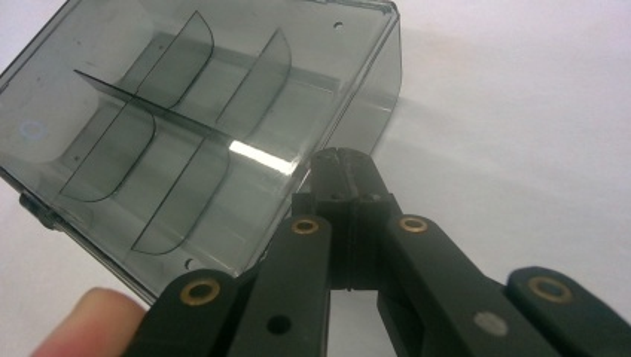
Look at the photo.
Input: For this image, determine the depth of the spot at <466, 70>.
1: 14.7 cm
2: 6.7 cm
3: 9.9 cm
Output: 1
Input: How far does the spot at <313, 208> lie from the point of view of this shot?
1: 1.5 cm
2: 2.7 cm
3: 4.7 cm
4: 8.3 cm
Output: 4
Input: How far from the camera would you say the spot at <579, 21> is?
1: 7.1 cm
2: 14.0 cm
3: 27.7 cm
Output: 2
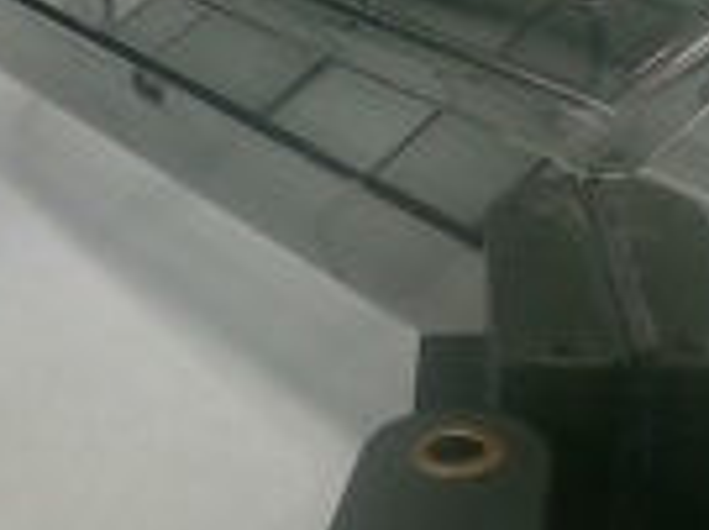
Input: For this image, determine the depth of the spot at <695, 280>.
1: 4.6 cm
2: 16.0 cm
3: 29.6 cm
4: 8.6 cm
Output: 4
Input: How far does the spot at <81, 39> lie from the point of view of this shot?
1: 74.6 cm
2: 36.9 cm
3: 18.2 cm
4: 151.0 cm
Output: 3
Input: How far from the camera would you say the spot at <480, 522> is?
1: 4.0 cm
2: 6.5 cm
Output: 2
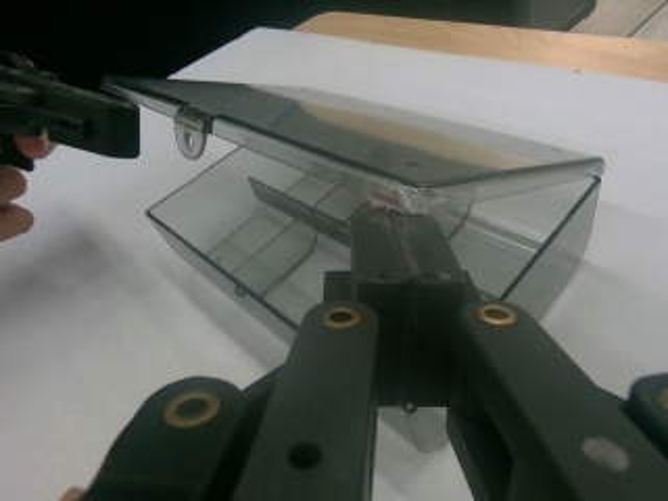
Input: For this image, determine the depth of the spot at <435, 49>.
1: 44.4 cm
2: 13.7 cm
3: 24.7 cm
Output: 1
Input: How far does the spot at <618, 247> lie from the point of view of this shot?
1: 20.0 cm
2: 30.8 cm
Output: 1
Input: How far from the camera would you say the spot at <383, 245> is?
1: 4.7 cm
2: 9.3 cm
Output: 2
